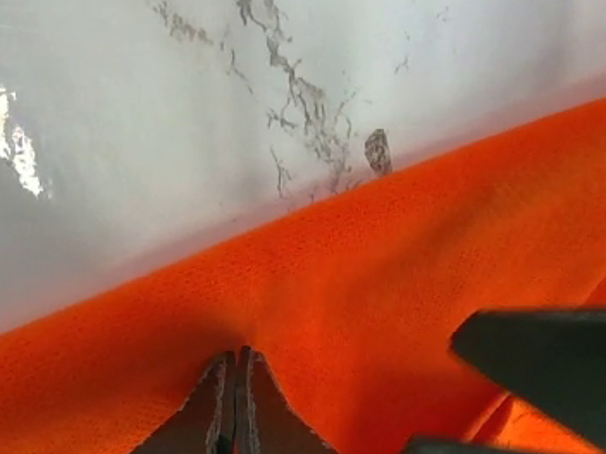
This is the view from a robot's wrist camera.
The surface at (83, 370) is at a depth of 122mm.
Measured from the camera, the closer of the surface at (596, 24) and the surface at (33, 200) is the surface at (33, 200).
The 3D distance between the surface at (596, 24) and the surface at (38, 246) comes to 161mm.
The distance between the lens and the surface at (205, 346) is 139mm.
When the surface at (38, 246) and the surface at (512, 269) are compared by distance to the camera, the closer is the surface at (38, 246).
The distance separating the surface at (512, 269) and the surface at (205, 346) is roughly 95mm.
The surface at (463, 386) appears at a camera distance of 195mm.
